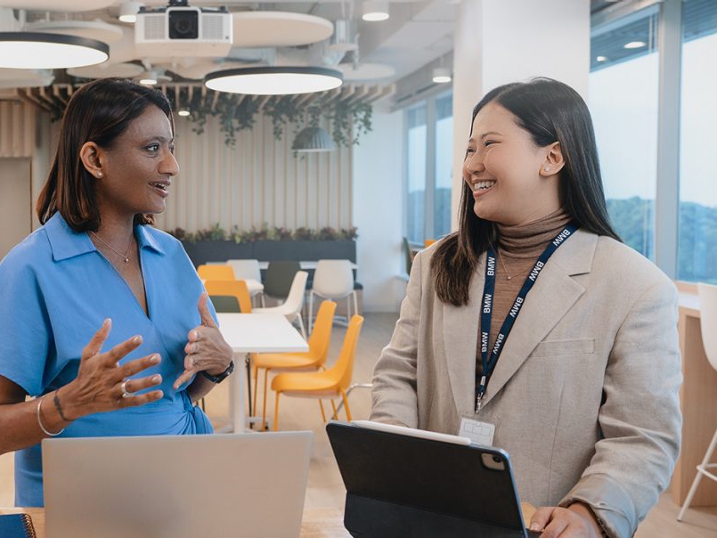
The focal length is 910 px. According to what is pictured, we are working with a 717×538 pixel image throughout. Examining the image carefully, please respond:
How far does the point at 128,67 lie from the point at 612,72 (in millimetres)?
3501

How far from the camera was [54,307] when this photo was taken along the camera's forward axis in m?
1.06

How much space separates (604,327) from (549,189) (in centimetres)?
18

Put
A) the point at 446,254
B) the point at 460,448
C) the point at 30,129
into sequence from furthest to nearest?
the point at 30,129 → the point at 446,254 → the point at 460,448

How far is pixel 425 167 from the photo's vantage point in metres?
10.0

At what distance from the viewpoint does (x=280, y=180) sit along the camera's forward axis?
34.5 feet

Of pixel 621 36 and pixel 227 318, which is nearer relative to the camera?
pixel 227 318

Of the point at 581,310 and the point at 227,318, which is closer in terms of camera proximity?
the point at 581,310

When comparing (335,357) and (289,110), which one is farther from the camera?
(289,110)

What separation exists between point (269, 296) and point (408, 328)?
8.26 m

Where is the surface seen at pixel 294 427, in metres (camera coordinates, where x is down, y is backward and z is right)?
(0.85, -4.88, -0.35)

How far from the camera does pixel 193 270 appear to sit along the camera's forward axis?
1.30m

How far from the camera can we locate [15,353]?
103 centimetres

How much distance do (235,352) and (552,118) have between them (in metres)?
2.80

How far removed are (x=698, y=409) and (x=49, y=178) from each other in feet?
11.0

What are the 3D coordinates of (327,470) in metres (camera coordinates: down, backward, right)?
(0.88, -4.04, -0.14)

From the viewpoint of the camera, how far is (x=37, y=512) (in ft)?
3.40

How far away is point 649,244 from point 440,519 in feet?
15.5

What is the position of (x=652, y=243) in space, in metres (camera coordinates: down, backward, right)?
(-0.14, -5.29, 1.52)

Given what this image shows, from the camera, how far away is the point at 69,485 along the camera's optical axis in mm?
738

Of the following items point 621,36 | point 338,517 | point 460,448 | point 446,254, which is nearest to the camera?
point 460,448

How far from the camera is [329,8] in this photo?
6135 millimetres

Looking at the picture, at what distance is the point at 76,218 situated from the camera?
1129mm
